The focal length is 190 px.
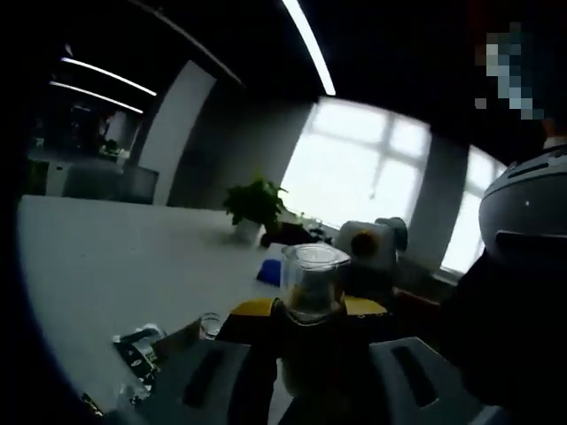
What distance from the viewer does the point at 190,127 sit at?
2186 mm

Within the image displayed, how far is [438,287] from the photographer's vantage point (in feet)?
4.983

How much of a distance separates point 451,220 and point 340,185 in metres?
1.509

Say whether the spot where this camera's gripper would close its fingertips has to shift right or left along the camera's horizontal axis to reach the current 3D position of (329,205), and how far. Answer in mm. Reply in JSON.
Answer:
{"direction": "right", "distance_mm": 323}

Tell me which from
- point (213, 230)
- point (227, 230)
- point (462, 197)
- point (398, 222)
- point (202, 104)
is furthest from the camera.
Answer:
point (202, 104)

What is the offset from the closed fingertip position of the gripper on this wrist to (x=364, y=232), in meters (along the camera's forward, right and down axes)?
(0.053, 0.063, -0.037)

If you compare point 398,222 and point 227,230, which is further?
point 227,230

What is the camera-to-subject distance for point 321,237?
145.1 cm

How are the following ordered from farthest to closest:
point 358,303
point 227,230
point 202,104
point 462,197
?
point 202,104 → point 462,197 → point 227,230 → point 358,303

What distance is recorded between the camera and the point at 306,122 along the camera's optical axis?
236.3cm

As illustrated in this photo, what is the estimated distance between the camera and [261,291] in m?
0.556

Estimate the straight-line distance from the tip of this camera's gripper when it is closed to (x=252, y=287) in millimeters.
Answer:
496

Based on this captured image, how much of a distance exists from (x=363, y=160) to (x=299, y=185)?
86.8cm

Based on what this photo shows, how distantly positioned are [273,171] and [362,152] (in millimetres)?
1194

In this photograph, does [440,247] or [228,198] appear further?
[440,247]

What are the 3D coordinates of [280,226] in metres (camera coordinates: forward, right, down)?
(1.058, -0.126, 0.045)

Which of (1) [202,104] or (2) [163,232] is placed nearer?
(2) [163,232]

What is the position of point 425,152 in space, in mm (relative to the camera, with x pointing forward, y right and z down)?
(1925, 1570, -836)

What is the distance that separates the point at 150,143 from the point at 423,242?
3.665 m

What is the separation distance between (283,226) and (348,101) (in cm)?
215.0

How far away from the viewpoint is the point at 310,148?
2.353 meters

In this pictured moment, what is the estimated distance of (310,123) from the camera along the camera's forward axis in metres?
2.363

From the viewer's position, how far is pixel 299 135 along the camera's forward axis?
2.379 m

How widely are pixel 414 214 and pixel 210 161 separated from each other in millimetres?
3027

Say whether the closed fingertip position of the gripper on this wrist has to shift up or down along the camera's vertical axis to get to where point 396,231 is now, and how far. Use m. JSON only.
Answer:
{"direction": "up", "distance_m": 0.036}

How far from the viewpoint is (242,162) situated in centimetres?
255.4

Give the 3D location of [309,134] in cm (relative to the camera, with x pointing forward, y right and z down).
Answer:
(236.2, 9.2, -113.4)
